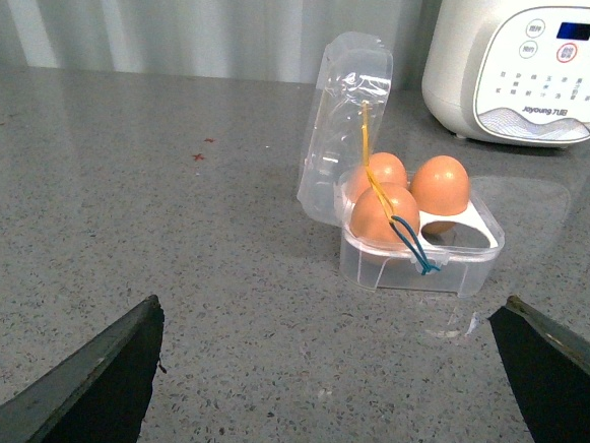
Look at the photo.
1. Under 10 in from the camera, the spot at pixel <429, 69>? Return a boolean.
False
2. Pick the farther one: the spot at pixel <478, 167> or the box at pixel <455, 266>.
The spot at pixel <478, 167>.
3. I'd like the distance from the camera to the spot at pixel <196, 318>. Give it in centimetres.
22.7 cm.
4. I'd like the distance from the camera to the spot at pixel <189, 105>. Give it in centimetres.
58.7 cm.
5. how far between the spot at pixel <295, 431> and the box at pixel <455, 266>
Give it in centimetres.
14.0 cm.
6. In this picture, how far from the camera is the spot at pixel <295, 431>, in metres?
0.174 m.
